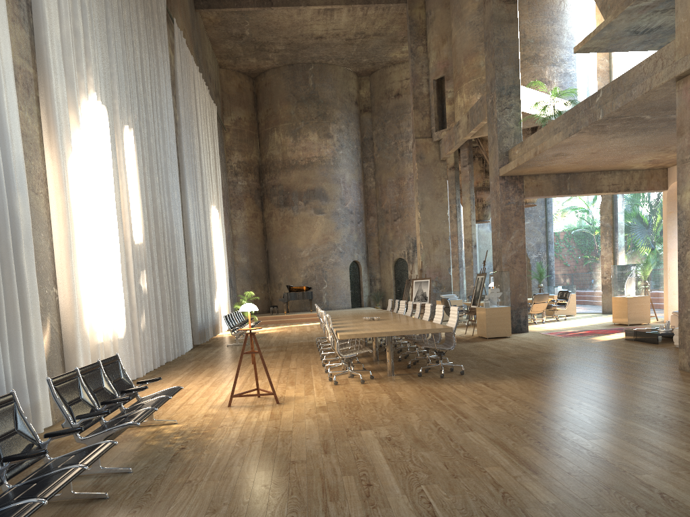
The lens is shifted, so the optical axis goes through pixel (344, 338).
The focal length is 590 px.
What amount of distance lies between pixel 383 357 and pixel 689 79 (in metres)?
6.55

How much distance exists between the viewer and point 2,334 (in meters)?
5.60

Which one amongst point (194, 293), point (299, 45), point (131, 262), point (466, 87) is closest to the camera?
point (131, 262)

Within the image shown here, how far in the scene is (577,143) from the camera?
1117cm

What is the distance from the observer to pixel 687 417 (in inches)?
220

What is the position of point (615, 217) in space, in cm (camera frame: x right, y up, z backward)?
(1417, 633, -3102)

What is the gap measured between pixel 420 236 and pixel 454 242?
186cm

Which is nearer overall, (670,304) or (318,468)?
(318,468)

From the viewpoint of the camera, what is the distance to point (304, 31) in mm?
23433

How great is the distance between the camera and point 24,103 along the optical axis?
22.3 feet

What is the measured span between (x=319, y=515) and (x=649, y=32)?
12.7 metres

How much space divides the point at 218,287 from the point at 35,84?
13.1 meters

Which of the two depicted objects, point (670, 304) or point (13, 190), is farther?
point (670, 304)

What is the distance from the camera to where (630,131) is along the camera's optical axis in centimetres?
1050

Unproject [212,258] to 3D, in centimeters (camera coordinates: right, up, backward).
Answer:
(-431, 262, -1927)

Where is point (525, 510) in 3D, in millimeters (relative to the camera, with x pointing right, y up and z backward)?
(1102, -1049, -3606)

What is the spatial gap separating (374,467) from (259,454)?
112 cm

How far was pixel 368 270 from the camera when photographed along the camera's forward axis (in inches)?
1166

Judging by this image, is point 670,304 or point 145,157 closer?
point 145,157

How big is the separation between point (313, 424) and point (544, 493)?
2871 mm

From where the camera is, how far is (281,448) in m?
5.35

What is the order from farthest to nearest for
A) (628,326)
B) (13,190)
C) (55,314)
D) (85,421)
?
(628,326) → (55,314) → (13,190) → (85,421)

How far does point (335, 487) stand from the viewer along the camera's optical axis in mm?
4222
